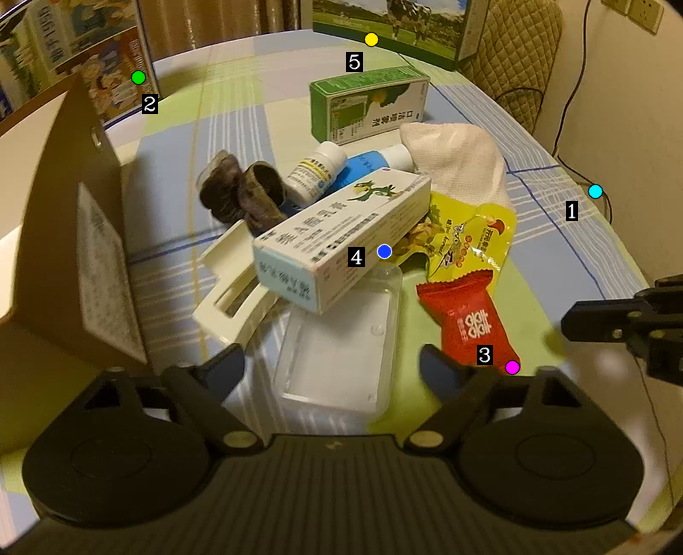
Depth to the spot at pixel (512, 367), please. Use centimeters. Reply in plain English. Approximately 15.2 centimetres.
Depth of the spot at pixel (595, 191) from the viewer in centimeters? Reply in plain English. Maybe 58.7 centimetres.
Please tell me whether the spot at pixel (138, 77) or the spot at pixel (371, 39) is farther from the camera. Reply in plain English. I think the spot at pixel (371, 39).
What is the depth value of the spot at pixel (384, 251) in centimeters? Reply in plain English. Roughly 17.1 centimetres.
